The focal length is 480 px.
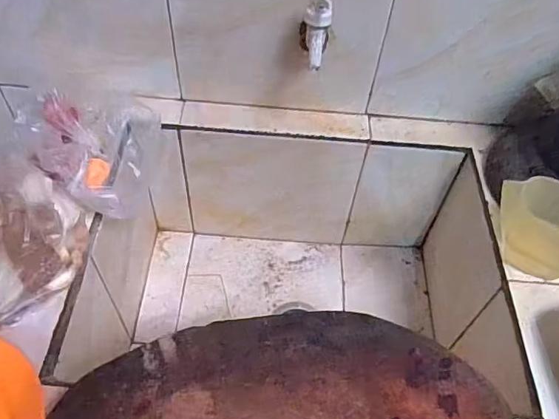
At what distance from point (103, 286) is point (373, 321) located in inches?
14.43

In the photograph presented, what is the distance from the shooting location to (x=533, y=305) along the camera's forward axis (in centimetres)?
56.9

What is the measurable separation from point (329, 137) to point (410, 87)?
14.5cm

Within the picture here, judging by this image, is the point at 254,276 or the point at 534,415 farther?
the point at 254,276

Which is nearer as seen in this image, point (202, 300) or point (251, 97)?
point (251, 97)

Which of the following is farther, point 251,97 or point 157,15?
point 251,97

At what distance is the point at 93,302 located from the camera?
0.611 metres

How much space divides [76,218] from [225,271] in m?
0.387

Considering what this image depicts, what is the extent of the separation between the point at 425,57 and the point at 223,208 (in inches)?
16.75

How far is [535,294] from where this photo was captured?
23.03 inches

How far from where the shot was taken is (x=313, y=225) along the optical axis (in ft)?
3.058

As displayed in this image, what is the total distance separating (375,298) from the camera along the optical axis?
34.36 inches

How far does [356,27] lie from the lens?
0.655m

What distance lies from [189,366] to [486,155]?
20.92 inches

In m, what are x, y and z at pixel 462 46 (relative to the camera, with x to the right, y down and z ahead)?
(0.257, -0.229, 0.673)

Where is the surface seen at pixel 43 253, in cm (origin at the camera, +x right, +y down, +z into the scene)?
(-24.7, 4.6, 49.7)

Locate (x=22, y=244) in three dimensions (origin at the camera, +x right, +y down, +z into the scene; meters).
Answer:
(-0.255, 0.035, 0.474)

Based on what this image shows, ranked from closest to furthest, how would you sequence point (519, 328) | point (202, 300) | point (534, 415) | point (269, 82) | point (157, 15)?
point (534, 415)
point (519, 328)
point (157, 15)
point (269, 82)
point (202, 300)

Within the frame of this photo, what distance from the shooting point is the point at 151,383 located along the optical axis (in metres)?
0.468

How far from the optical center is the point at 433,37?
66.4 centimetres

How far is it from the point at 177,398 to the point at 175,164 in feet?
1.426

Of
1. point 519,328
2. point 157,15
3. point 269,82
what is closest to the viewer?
point 519,328

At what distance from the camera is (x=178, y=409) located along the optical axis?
0.455 metres
